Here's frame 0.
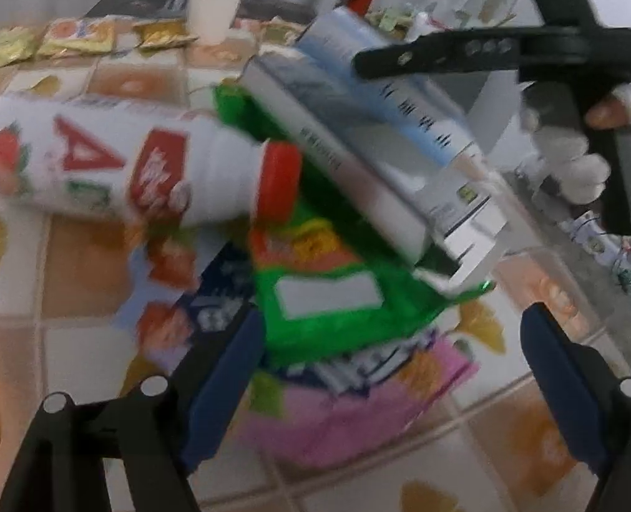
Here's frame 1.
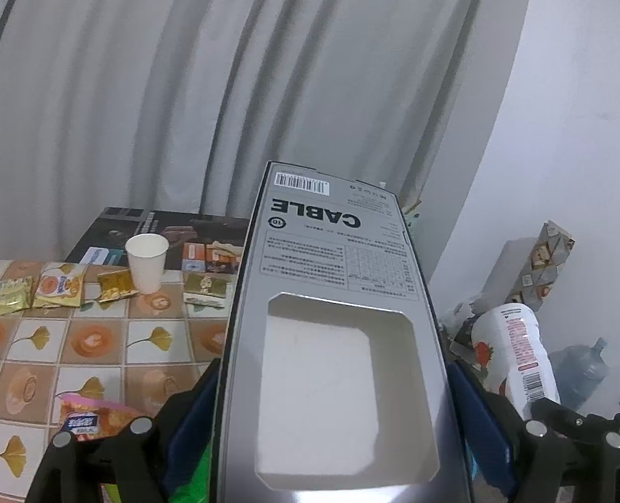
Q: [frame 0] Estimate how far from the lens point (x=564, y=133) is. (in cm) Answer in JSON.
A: {"value_cm": 17.3}
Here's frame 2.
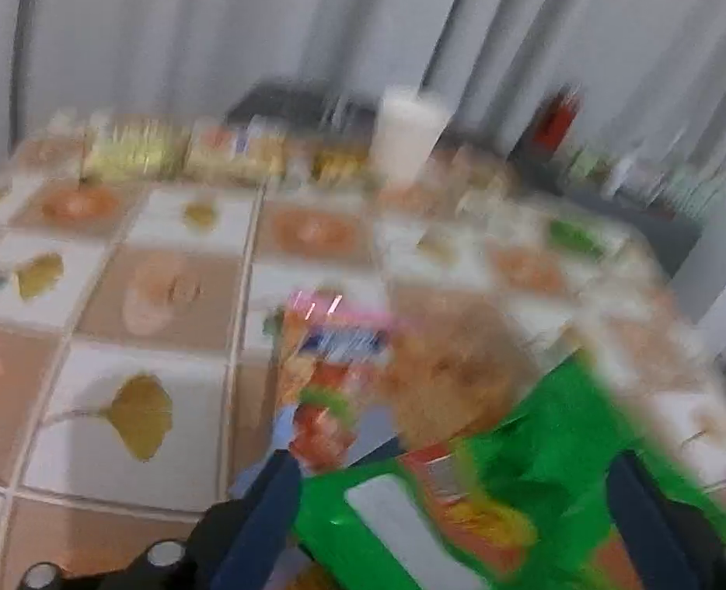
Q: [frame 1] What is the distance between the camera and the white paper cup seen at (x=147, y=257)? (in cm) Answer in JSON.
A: {"value_cm": 43.9}
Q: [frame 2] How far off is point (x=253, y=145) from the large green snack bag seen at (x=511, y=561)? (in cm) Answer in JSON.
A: {"value_cm": 42.7}
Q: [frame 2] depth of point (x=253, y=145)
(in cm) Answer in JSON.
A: {"value_cm": 45.5}
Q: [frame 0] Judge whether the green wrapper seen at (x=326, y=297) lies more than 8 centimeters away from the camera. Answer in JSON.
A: {"value": true}
